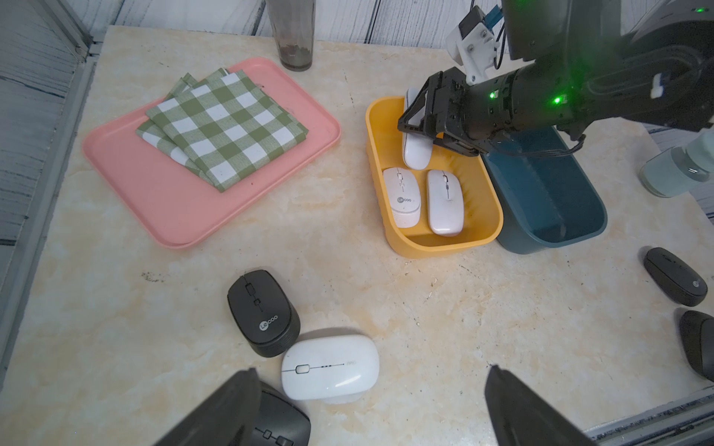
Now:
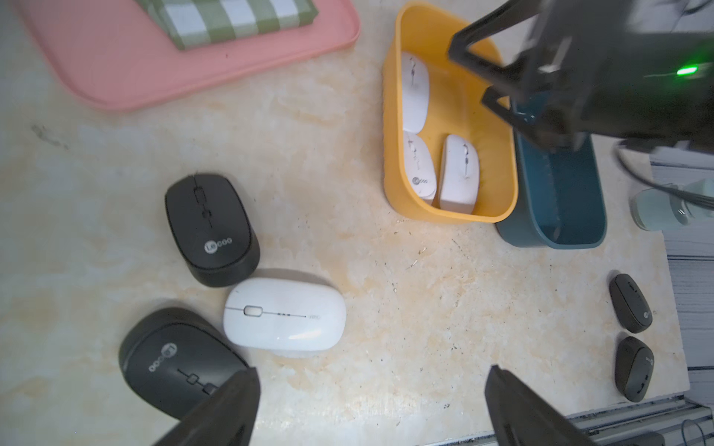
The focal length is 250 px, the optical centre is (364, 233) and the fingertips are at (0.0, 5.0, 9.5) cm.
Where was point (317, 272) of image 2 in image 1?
[348, 325]
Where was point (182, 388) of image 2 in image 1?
[261, 442]
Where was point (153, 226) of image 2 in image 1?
[222, 321]
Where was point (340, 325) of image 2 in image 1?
[375, 365]
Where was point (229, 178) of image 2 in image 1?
[268, 270]
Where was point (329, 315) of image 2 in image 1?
[363, 358]
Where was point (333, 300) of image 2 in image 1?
[364, 345]
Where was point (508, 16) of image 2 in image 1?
[420, 99]
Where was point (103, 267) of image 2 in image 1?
[194, 360]
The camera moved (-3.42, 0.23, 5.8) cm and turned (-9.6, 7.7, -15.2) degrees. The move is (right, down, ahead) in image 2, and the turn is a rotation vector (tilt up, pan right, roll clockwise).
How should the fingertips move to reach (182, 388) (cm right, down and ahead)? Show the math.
Match in image 1: (261, 442)
Lens distortion: small, but non-square pixels can throw off triangulation
Estimated depth: about 18.2 cm
Right of the camera: about -13.3 cm
Down from the camera: about 10.5 cm
From the fingertips = (right, down, depth) - fingertips = (-13.3, 10.5, 18.2) - (0.0, 5.0, 9.5) = (-13.3, 5.5, 8.7) cm
Would closing now pinch that exact spot? no
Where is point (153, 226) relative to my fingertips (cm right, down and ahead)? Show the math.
Match in image 1: (222, 321)
Lens distortion: small, but non-square pixels can throw off triangulation
Estimated depth: about 21.4 cm
Right of the camera = (x - centre x) * depth / focal length = (153 - 364) * 21.4 / 250 = -18.1 cm
Down from the camera = (y - centre y) * depth / focal length = (226 - 233) * 21.4 / 250 = -0.6 cm
From the fingertips = (right, down, depth) - fingertips = (-18.1, -0.6, 21.4) - (0.0, 5.0, 9.5) = (-18.1, -5.6, 11.9) cm
Would closing now pinch that exact spot? no
